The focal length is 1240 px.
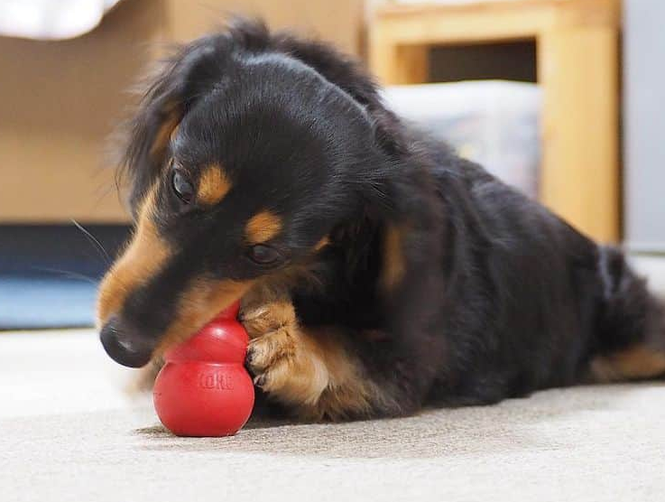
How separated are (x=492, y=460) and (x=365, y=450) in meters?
0.13

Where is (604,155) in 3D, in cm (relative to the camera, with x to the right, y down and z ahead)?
(78, -28, 362)

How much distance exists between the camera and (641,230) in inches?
140

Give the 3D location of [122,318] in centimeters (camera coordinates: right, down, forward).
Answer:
(-22, 7, 128)

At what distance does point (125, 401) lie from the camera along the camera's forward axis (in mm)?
1598

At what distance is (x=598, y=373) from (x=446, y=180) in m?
0.53

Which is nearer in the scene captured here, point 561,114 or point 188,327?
point 188,327

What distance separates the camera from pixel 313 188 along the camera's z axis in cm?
133

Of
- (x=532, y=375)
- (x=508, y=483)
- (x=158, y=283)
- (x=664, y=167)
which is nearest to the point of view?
(x=508, y=483)

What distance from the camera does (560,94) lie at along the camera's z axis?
11.7 feet

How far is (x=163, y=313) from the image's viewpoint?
4.13 feet

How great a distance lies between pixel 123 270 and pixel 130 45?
87.3 inches

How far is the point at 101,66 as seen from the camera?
3499mm

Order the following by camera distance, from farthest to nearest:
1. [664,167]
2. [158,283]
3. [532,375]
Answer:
[664,167] → [532,375] → [158,283]

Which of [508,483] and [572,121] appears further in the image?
[572,121]

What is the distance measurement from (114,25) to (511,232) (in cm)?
205

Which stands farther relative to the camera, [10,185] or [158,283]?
[10,185]

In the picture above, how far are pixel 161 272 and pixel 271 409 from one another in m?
0.27

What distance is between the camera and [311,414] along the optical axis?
1.43m

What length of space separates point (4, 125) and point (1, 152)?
8 cm

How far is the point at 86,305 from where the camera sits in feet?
9.66

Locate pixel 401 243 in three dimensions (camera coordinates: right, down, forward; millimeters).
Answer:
(78, -9, 1407)

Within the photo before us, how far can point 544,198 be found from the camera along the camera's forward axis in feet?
11.9
